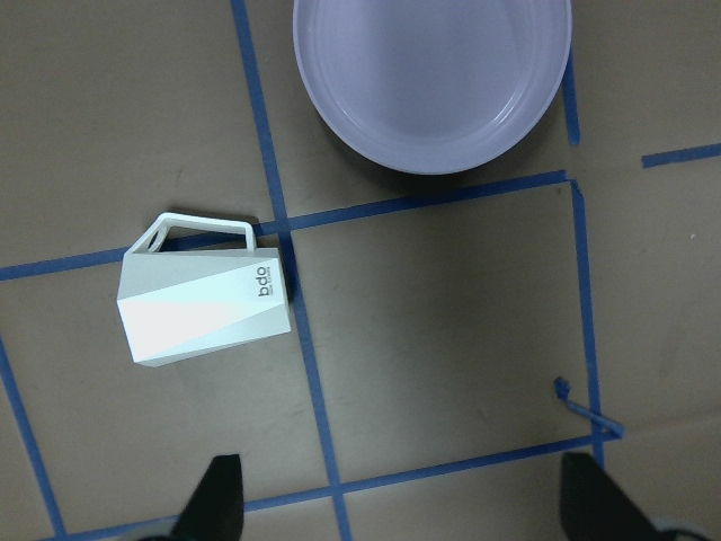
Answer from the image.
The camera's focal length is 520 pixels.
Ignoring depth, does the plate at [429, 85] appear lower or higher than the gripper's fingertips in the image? higher
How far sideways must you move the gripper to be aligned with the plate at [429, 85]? right by 3.7 cm
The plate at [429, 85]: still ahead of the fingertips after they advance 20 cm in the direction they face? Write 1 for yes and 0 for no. 1
